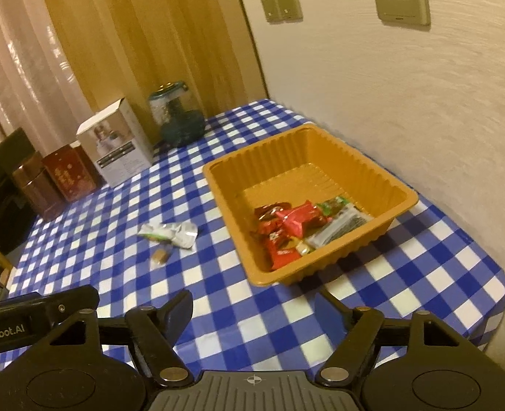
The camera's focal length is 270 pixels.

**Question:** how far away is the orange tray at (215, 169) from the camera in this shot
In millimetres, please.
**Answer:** approximately 450 mm

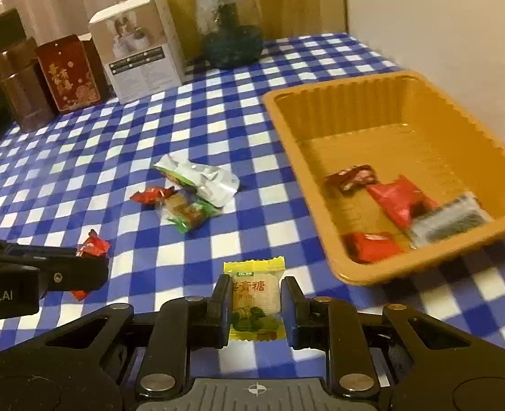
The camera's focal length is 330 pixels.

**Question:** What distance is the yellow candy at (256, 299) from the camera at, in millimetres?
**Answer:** approximately 139 mm

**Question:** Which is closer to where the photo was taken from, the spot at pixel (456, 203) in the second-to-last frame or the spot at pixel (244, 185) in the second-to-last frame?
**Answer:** the spot at pixel (456, 203) in the second-to-last frame

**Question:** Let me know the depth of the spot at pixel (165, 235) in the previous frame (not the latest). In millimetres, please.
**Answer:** approximately 413 mm

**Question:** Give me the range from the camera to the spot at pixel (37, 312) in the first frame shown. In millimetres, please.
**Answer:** approximately 111 mm

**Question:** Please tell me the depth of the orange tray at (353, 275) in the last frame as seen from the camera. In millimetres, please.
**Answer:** approximately 196 mm

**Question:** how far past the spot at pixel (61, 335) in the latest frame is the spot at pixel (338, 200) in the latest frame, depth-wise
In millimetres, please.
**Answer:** approximately 261 mm

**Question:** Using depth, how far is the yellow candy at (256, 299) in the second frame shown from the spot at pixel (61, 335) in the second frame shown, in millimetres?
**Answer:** approximately 86 mm

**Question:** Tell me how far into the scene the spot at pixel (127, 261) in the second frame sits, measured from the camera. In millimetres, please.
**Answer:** approximately 322 mm

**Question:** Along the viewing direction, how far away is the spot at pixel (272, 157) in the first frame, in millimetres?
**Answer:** approximately 470 mm

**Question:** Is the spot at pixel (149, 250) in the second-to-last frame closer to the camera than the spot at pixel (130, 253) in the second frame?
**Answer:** no

